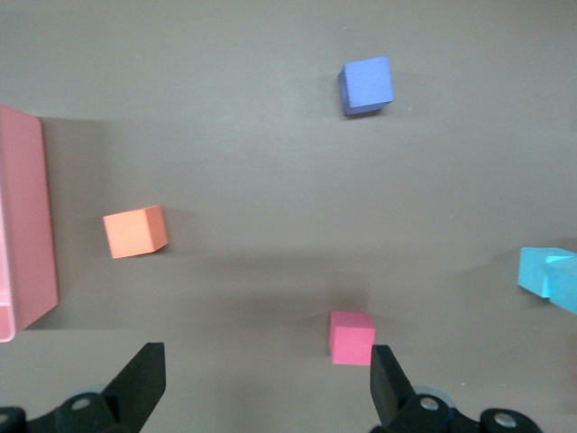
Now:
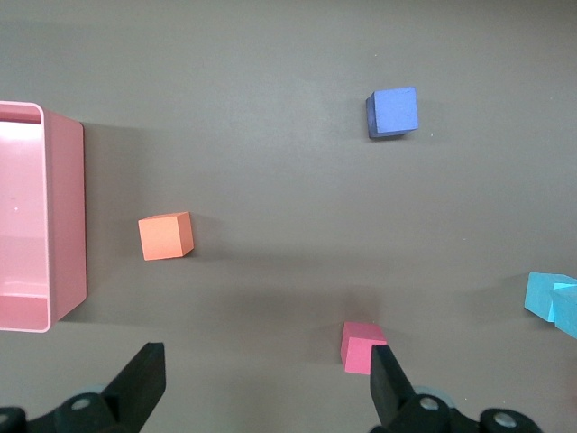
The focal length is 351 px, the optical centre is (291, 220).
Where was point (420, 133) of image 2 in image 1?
[397, 107]
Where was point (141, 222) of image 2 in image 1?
[107, 218]
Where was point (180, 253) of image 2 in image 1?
[152, 249]
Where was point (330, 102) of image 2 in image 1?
[300, 80]
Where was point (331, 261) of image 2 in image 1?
[312, 248]
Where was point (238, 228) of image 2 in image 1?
[212, 219]
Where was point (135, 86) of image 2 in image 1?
[93, 75]
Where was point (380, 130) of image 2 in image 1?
[353, 104]
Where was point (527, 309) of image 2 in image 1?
[521, 286]
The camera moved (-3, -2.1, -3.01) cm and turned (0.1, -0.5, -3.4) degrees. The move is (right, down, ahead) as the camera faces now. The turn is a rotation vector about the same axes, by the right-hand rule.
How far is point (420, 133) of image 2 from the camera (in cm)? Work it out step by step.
In image 1: (397, 107)
Lens distortion: small
Without the rotation = (397, 107) rotated by (-0.1, 0.5, 3.4) degrees = (407, 114)
Parallax in y = 114 − 133 = -19 px
Pixels from centre = 114 − 220 = -106 px
Depth = (focal length × move down − pixels from centre × move ahead) ÷ parallax = (351 × (-2.1) − (-106) × (-3.01)) ÷ (-19) = (-737.1 − 319.06) ÷ (-19) = -1056.16 ÷ (-19) = 55.6 cm
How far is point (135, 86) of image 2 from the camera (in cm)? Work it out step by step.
In image 1: (93, 75)
Lens distortion: small
Without the rotation = (93, 75) rotated by (-0.1, 0.5, 3.4) degrees = (106, 65)
Parallax in x = 106 − 135 = -29 px
Pixels from centre = 106 − 291 = -185 px
Depth = (focal length × move right − pixels from centre × move ahead) ÷ parallax = (351 × (-3) − (-185) × (-3.01)) ÷ (-29) = (-1053 − 556.85) ÷ (-29) = -1609.85 ÷ (-29) = 55.5 cm
